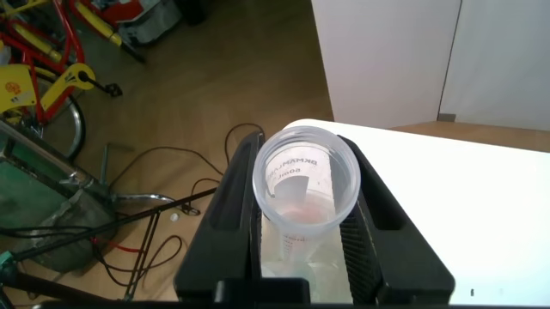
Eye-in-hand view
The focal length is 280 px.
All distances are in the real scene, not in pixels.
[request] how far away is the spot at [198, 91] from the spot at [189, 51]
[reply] ~624 millimetres
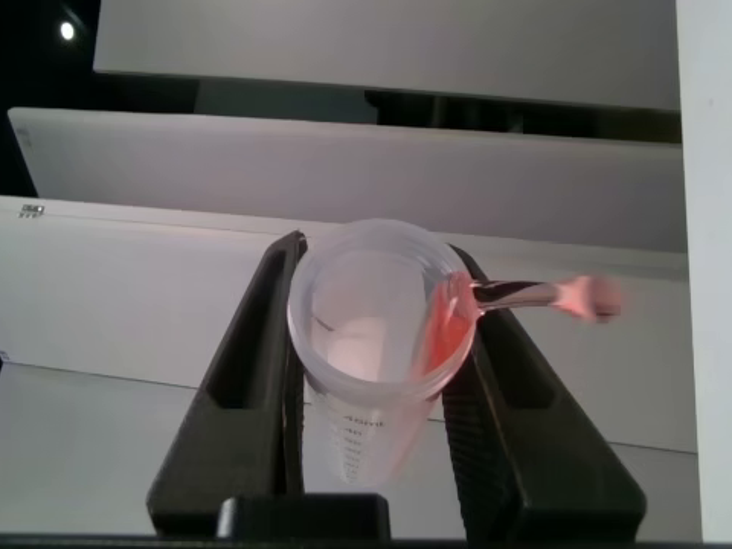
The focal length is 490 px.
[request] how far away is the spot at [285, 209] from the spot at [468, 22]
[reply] ~790 millimetres
